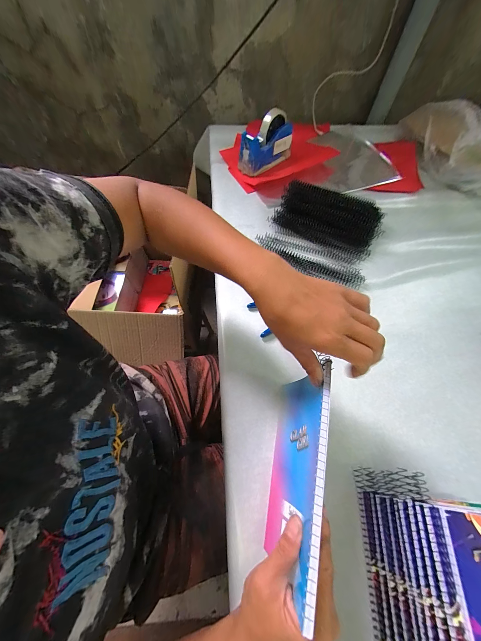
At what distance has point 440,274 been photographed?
49.6cm

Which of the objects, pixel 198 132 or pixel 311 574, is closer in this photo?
pixel 311 574

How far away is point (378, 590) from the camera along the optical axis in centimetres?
25.3

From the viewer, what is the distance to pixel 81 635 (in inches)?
7.17

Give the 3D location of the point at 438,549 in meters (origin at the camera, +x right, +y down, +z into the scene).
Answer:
(0.178, 0.206, 0.207)

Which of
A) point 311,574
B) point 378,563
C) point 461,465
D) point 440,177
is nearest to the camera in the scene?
point 311,574

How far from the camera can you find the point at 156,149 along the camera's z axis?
34.93 inches

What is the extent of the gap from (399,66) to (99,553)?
127.9 cm

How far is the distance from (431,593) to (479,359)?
14.41 inches

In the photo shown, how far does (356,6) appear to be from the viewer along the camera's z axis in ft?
2.10

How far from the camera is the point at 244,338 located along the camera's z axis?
1.326 ft

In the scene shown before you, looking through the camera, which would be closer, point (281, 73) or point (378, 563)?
point (378, 563)

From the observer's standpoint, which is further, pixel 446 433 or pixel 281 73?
pixel 281 73

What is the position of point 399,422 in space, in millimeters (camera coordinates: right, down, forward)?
(242, 155, 349)

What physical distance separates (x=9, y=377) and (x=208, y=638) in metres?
0.28

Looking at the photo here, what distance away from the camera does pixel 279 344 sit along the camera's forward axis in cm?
39.9

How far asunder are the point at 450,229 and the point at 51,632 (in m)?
0.88

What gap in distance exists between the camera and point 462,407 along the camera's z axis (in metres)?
0.36

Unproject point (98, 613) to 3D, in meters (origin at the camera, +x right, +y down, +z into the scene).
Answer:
(-0.121, 0.249, 0.195)

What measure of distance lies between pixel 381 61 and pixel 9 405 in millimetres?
1186

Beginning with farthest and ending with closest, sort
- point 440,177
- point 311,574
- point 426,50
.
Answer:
1. point 426,50
2. point 440,177
3. point 311,574

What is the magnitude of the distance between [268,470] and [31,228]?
1.184ft

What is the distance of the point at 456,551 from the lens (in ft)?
0.66
